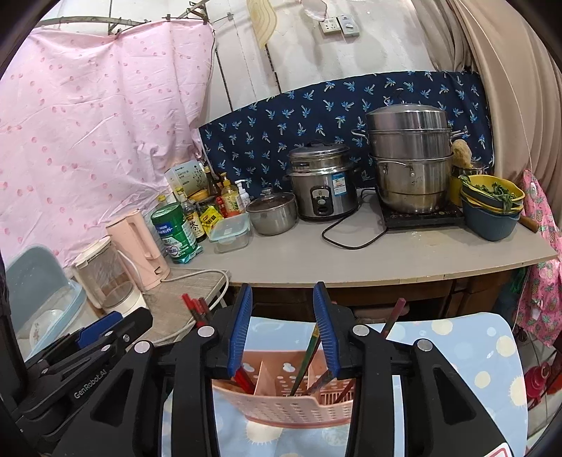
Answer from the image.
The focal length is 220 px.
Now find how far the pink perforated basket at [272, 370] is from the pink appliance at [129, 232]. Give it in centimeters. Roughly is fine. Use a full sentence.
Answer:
The distance of the pink appliance at [129, 232] from the pink perforated basket at [272, 370] is about 55 cm.
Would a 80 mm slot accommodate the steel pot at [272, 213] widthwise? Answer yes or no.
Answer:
No
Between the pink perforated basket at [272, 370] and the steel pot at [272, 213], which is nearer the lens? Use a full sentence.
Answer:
From the camera's viewpoint, the closer of the steel pot at [272, 213] and the pink perforated basket at [272, 370] is the pink perforated basket.
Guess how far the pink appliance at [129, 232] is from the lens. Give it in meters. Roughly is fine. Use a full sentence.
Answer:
The camera is separated from the pink appliance at [129, 232] by 0.53 m.
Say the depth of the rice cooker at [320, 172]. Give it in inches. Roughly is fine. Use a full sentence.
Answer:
The rice cooker at [320, 172] appears at a camera distance of 27 in.
